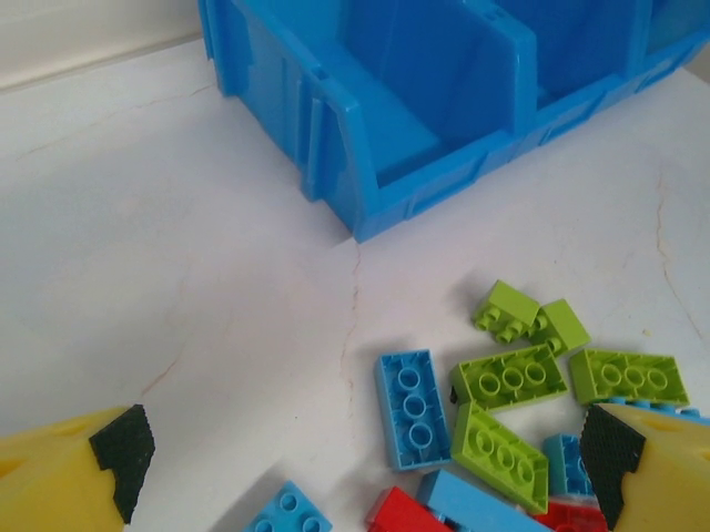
<question>Suppose a caption reads 'the blue brick at [417, 437] appears on the right side of the light blue lego at [570, 481]'. Is the caption correct?</question>
<answer>No</answer>
<question>Sharing only one half of the picture, right or left, which half would mostly show the light blue lego at [570, 481]?</question>
<answer>Right</answer>
